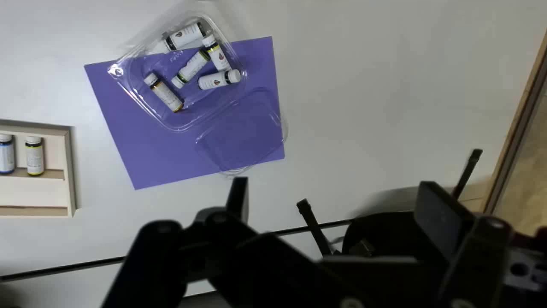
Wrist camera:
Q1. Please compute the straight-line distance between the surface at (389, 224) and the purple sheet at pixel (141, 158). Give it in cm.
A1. 60.7 cm

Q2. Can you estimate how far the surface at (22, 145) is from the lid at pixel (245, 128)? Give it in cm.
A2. 40.5 cm

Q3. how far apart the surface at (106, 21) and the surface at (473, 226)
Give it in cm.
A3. 57.8 cm

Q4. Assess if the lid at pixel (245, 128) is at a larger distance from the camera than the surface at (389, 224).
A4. no

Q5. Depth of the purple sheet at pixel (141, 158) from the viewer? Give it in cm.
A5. 62.8 cm

